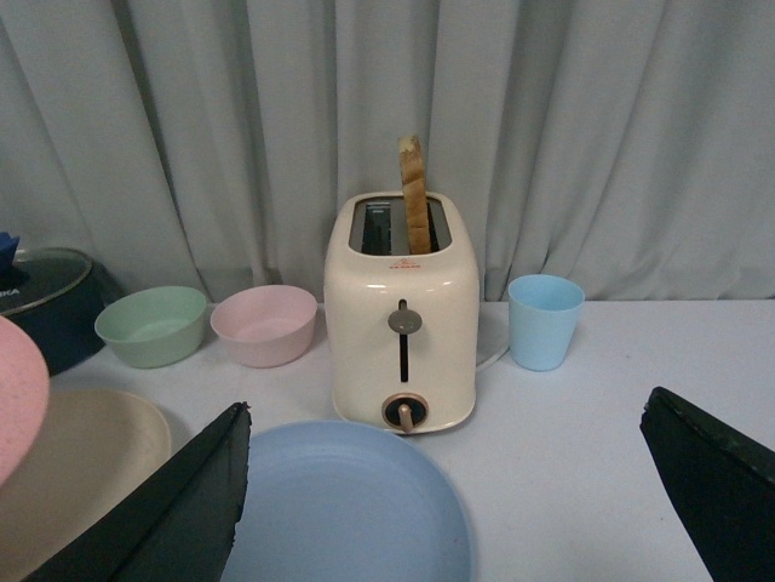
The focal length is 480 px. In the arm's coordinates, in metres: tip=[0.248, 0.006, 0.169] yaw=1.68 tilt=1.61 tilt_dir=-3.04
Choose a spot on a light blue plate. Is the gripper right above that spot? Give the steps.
Light blue plate: pixel (348, 503)
Spot straight below the gripper: below the picture
Offset right in the picture ≈ -0.047 m
Offset up in the picture ≈ 0.180 m
Picture right, in the arm's axes = (cos(yaw), sin(yaw)) = (cos(1.68), sin(1.68)) = (-0.109, 0.994)
Picture up, in the arm's axes = (-sin(yaw), cos(yaw)) = (-0.994, -0.109)
Move = offset right · picture right + offset up · picture up = -0.047 · (-0.109, 0.994) + 0.180 · (-0.994, -0.109) = (-0.174, -0.066) m
Goal = tip + move = (0.248, 0.006) + (-0.174, -0.066) = (0.074, -0.060) m
Distance to move = √((-0.174)² + (-0.066)²) = 0.186 m
Lined up (within 0.02 m)? 0.186 ≥ 0.02, so no
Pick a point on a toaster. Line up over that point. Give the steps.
Toaster: pixel (402, 309)
Spot straight below the gripper: below the picture
Offset right in the picture ≈ -0.001 m
Offset up in the picture ≈ 0.236 m
Picture right, in the arm's axes = (cos(yaw), sin(yaw)) = (cos(1.68), sin(1.68)) = (-0.109, 0.994)
Picture up, in the arm's axes = (-sin(yaw), cos(yaw)) = (-0.994, -0.109)
Move = offset right · picture right + offset up · picture up = -0.001 · (-0.109, 0.994) + 0.236 · (-0.994, -0.109) = (-0.234, -0.027) m
Goal = tip + move = (0.248, 0.006) + (-0.234, -0.027) = (0.014, -0.021) m
Distance to move = √((-0.234)² + (-0.027)²) = 0.236 m
Lined up before the move (within 0.02 m)? 0.236 ≥ 0.02, so no
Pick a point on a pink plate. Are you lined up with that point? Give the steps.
Pink plate: pixel (22, 364)
Spot straight below the gripper: below the picture
Offset right in the picture ≈ -0.286 m
Offset up in the picture ≈ 0.213 m
Picture right, in the arm's axes = (cos(yaw), sin(yaw)) = (cos(1.68), sin(1.68)) = (-0.109, 0.994)
Picture up, in the arm's axes = (-sin(yaw), cos(yaw)) = (-0.994, -0.109)
Move = offset right · picture right + offset up · picture up = -0.286 · (-0.109, 0.994) + 0.213 · (-0.994, -0.109) = (-0.181, -0.308) m
Goal = tip + move = (0.248, 0.006) + (-0.181, -0.308) = (0.067, -0.302) m
Distance to move = √((-0.181)² + (-0.308)²) = 0.357 m
Lined up (within 0.02 m)? 0.357 ≥ 0.02, so no
